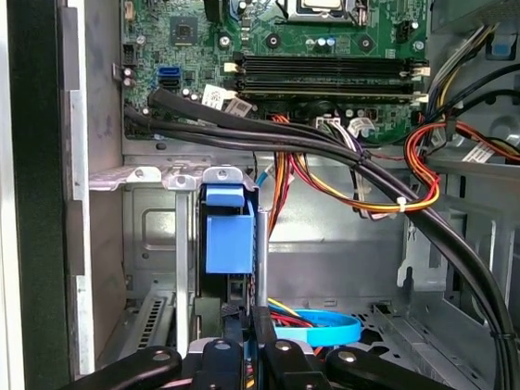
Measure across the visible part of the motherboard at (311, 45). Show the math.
Real span ≈ 24.0 cm
Edges: (122, 45), (424, 45)
Span in the image = 424 − 122 = 302 px
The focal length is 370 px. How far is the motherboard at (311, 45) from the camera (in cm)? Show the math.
Depth = focal length × real span / span in the image = 370 × 24.0 / 302 = 29.4 cm
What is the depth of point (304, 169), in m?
0.24
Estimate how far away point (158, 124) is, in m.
0.24
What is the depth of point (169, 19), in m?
0.29
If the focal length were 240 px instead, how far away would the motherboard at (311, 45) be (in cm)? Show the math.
Depth = focal length × real span / span in the image = 240 × 24.0 / 302 = 19.1 cm
